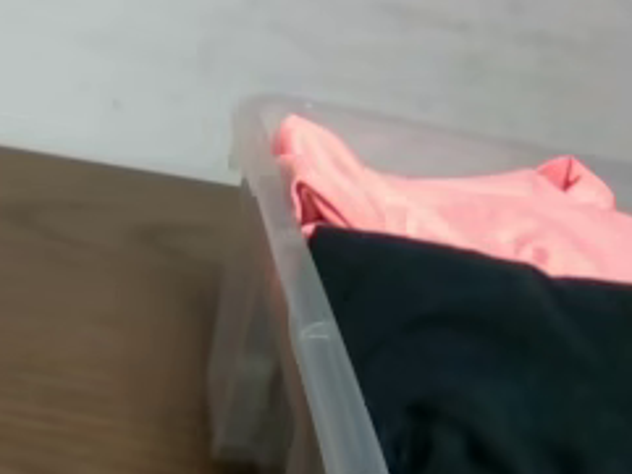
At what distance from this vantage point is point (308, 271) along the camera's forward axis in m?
0.248

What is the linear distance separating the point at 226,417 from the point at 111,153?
295 mm

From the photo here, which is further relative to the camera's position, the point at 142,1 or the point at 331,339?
the point at 142,1

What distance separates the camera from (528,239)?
0.330 meters

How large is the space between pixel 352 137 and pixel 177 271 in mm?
168

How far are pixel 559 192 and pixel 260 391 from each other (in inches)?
5.92

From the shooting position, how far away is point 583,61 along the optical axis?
2.152ft

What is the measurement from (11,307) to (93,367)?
0.199ft

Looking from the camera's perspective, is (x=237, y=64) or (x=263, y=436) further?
(x=237, y=64)

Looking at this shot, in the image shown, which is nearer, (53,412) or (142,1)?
(53,412)

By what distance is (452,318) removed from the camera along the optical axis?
0.246m

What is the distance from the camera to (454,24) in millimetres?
621

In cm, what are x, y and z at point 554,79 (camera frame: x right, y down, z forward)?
(16.0, -10.9, 65.7)

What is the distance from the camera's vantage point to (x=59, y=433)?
1.147 ft

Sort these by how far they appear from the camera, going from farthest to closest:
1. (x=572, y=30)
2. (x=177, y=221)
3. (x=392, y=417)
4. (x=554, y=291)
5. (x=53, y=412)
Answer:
(x=572, y=30), (x=177, y=221), (x=53, y=412), (x=554, y=291), (x=392, y=417)

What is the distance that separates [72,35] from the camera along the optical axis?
56.1 centimetres

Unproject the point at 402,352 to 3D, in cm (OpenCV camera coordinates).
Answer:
(2.1, 3.0, 23.1)

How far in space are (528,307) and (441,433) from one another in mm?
62

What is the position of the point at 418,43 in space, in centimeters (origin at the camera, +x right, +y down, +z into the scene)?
(6.5, -13.1, 62.1)

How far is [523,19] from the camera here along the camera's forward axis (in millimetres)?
631

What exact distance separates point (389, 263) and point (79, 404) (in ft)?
0.595

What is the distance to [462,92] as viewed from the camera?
25.41 inches

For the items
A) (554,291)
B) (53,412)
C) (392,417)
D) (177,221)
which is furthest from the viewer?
(177,221)
